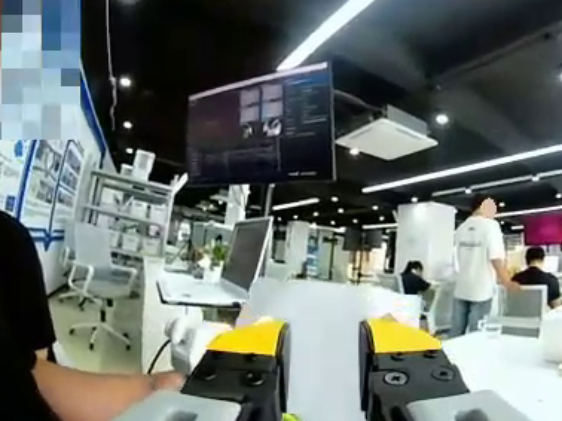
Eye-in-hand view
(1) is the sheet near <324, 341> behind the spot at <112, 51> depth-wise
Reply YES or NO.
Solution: NO
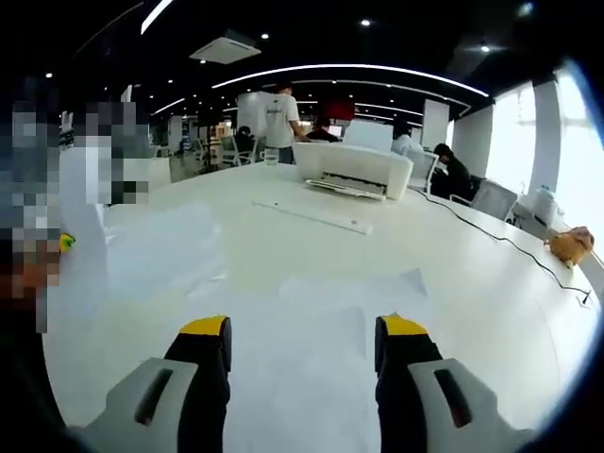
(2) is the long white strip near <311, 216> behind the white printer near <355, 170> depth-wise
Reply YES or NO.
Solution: NO
